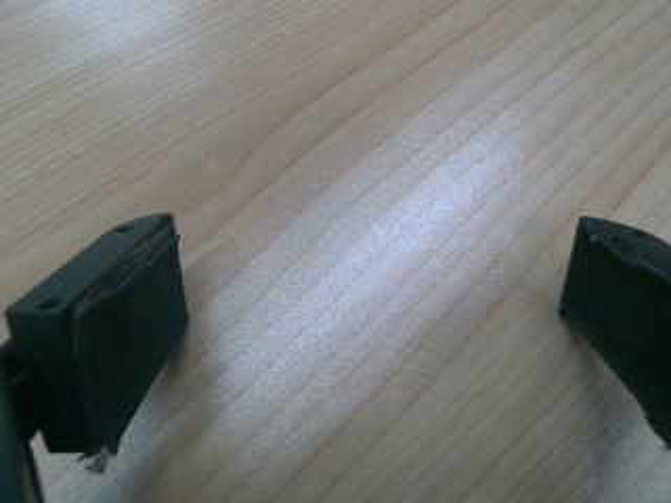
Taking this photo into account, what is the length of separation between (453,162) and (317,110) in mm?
40

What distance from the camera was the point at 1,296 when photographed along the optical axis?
104 mm

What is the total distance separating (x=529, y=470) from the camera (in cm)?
9.0

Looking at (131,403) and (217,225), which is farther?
(217,225)

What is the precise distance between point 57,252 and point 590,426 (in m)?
0.125

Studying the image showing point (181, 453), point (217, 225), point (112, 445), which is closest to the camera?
point (112, 445)

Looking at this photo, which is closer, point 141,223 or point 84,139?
point 141,223

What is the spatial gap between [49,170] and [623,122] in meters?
0.154

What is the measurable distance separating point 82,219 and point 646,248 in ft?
0.379

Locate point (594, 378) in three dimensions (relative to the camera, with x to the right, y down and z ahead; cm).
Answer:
(5.6, 2.7, 9.7)

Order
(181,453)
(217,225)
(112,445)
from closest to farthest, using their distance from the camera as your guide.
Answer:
(112,445) < (181,453) < (217,225)

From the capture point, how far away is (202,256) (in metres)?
0.108

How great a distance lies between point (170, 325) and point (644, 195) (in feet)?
0.384

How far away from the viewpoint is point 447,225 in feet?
0.365

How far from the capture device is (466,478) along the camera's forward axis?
3.51 inches

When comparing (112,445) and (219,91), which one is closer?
(112,445)

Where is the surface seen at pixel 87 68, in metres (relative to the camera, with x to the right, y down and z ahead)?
(-0.071, -0.052, 0.131)

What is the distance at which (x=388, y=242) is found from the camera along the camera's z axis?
10.9cm

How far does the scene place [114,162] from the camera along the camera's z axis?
11.8 cm

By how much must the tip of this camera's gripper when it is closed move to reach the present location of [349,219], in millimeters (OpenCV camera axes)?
(-3, -3, 4)

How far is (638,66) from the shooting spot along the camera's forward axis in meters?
0.132

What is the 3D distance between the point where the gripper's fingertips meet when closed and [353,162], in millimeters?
22

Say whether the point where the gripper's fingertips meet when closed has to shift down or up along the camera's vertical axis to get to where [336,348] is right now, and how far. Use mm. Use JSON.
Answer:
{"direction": "down", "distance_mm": 26}

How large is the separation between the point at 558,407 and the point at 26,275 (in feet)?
0.400

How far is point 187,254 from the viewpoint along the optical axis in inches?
4.25

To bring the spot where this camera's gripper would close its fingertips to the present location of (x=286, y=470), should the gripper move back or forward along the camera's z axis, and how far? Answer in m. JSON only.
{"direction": "back", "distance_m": 0.018}

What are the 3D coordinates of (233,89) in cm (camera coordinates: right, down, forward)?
(-2.8, -4.6, 12.8)
